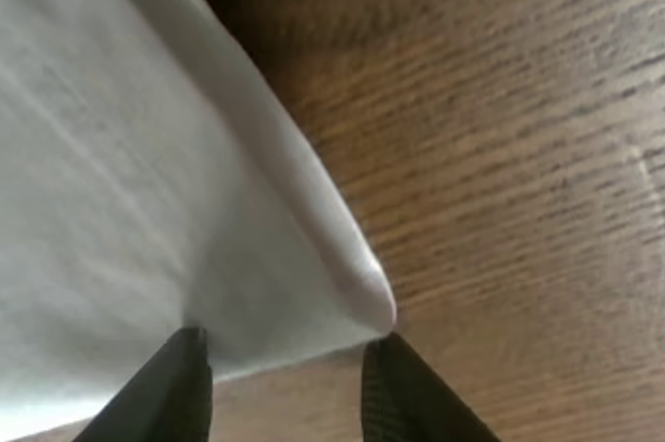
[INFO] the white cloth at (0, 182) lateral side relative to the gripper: Left.
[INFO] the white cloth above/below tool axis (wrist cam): Up by 1.0 inches.
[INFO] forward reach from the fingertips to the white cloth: 0.3 inches.
